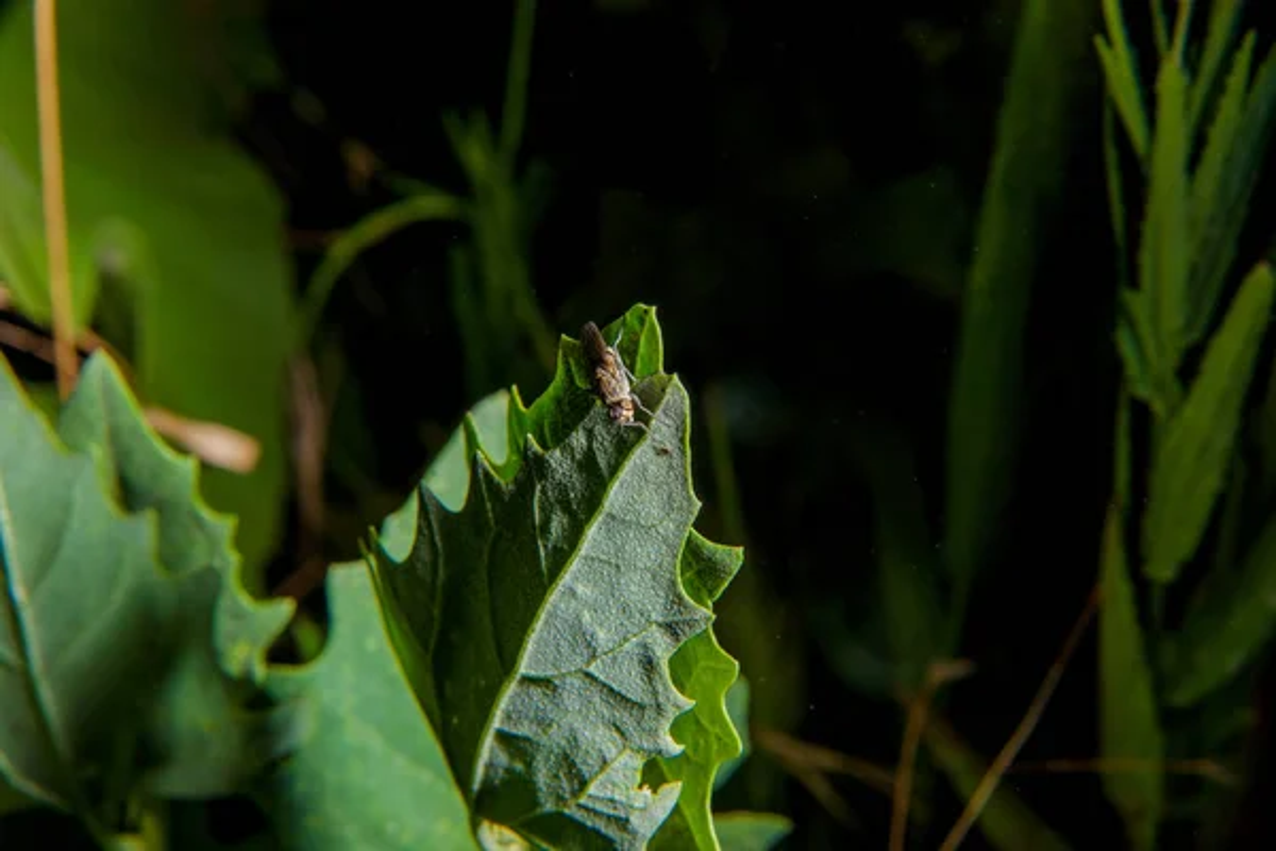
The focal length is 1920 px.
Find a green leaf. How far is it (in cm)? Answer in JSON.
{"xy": [207, 603], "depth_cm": 14.7}
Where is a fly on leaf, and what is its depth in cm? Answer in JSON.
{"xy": [611, 377], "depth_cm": 12.4}
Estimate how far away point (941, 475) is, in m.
0.166
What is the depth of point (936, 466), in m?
0.166
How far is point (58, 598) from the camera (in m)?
0.144
